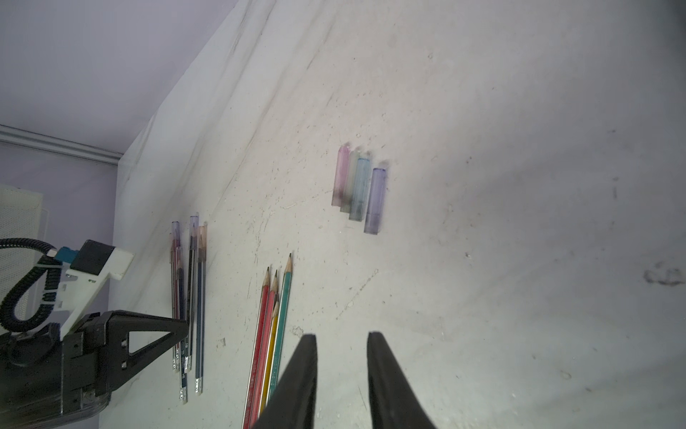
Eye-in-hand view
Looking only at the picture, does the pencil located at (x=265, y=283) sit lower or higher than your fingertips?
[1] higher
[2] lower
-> 1
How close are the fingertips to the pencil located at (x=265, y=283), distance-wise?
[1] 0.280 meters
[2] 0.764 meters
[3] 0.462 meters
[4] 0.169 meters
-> 4
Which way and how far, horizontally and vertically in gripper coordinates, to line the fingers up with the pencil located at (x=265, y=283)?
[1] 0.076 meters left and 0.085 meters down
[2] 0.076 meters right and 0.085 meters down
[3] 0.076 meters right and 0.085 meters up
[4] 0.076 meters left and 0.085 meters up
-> 1
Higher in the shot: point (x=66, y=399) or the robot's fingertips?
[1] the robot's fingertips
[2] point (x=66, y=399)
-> 1
